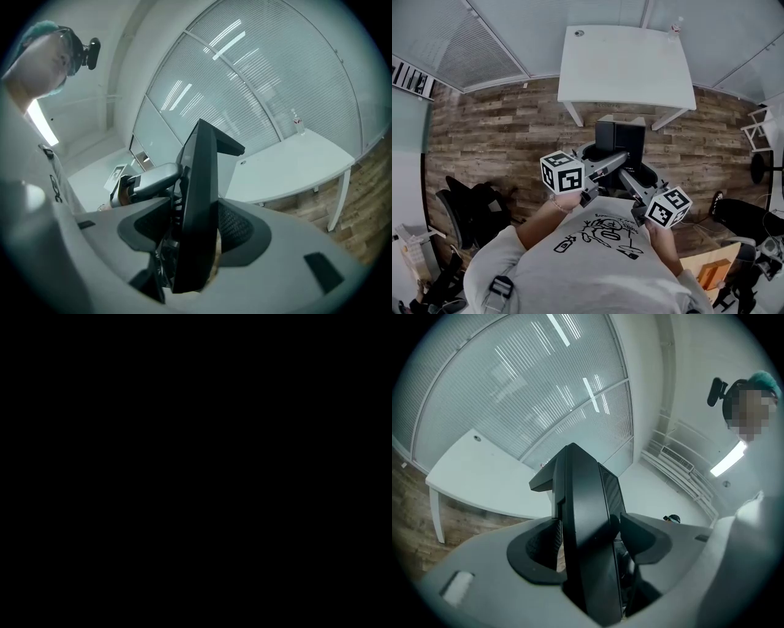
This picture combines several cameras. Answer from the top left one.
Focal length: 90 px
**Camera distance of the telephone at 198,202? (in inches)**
That's 3.7 in.

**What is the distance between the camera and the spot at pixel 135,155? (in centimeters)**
The camera is 258.5 cm from the spot at pixel 135,155.

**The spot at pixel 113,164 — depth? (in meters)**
The spot at pixel 113,164 sits about 2.158 m away.

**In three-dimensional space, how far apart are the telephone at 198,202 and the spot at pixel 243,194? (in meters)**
Approximately 0.591 m.

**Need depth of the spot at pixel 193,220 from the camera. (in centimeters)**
It's about 8.3 cm away.

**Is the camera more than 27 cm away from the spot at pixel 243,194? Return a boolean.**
True

